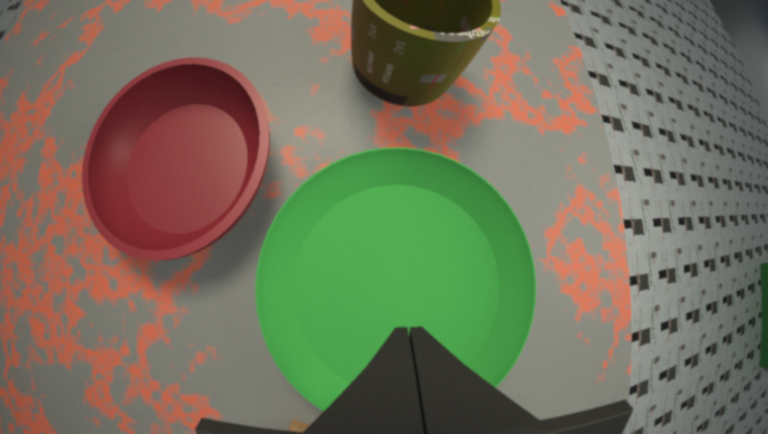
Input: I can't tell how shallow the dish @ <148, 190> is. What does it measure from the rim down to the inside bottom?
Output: about 1 inch
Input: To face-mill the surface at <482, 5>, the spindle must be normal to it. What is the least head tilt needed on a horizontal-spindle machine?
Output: about 1 deg
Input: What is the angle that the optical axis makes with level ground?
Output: about 76 deg
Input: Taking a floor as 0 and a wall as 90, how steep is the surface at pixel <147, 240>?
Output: about 61 deg
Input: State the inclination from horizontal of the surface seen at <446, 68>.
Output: about 88 deg
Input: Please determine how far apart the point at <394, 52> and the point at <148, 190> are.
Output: about 6 inches
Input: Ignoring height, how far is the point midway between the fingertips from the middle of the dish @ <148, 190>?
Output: about 6 inches
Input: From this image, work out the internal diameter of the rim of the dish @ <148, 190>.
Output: about 4 inches
